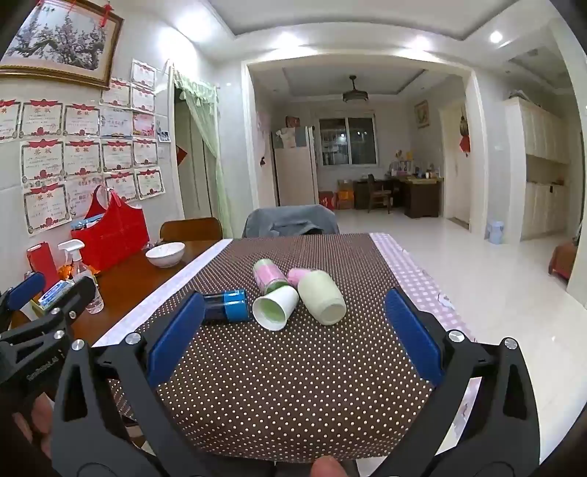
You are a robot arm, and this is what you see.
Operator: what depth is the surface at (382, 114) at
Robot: approx. 14.9 ft
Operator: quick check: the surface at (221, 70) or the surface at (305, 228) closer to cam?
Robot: the surface at (305, 228)
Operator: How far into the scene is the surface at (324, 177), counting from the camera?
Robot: approx. 16.9 ft
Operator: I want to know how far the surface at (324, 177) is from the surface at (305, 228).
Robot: approx. 13.7 ft
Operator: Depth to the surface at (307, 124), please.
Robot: approx. 15.6 ft
